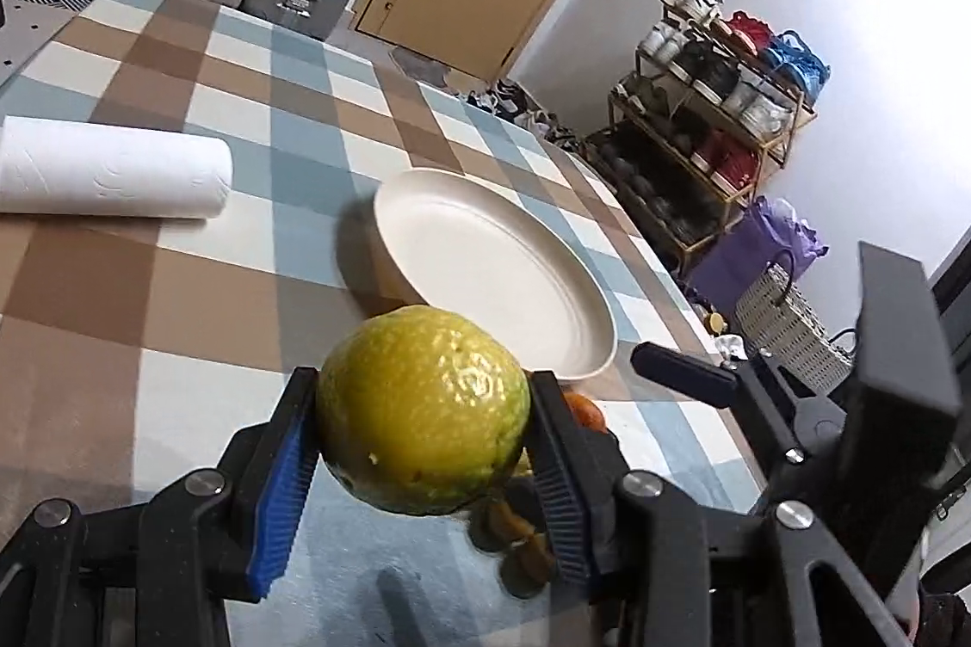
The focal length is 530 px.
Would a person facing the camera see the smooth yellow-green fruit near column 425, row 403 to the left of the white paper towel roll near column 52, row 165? yes
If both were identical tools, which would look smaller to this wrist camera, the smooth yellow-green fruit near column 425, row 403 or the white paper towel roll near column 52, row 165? the white paper towel roll
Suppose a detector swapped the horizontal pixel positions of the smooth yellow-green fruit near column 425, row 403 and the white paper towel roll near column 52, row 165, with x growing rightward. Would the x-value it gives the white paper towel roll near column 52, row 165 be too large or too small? too large
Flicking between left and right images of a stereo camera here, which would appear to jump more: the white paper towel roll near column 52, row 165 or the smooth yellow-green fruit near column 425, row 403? the smooth yellow-green fruit
